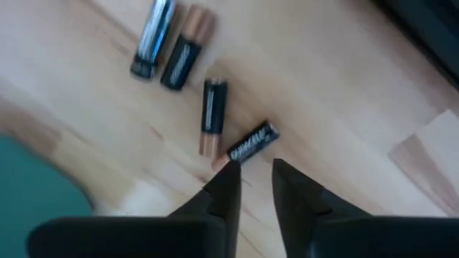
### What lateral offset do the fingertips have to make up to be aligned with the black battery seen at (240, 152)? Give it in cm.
Estimate: 0.5 cm left.

